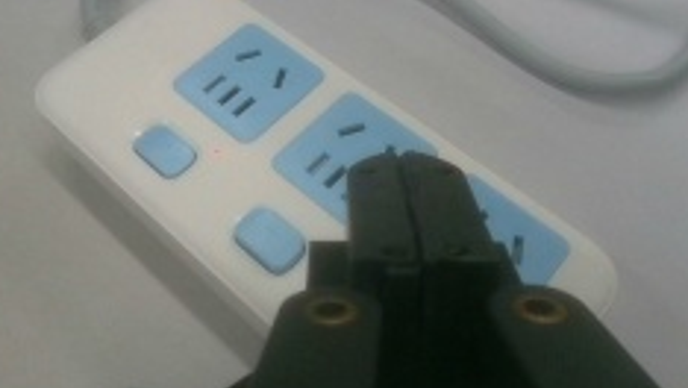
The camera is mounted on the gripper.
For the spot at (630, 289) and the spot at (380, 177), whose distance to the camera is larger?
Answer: spot at (630, 289)
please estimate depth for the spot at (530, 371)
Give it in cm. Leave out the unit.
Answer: 6.4
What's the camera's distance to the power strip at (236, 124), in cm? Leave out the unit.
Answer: 18.2
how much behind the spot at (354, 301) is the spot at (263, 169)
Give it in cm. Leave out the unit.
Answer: 9.9
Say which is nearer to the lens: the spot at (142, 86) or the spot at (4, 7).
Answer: spot at (142, 86)
